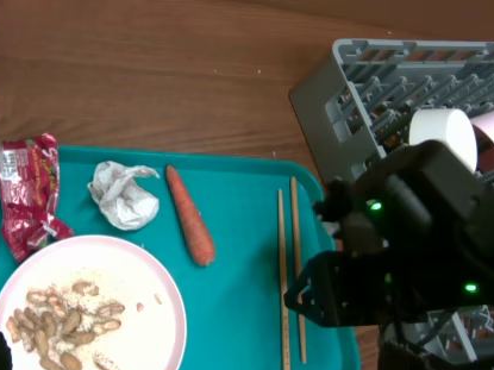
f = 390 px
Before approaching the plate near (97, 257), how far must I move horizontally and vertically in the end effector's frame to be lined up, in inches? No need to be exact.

It's 4 in to the left and 6 in down in the gripper's frame.

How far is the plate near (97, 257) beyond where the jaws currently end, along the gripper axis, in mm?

It's 274 mm.

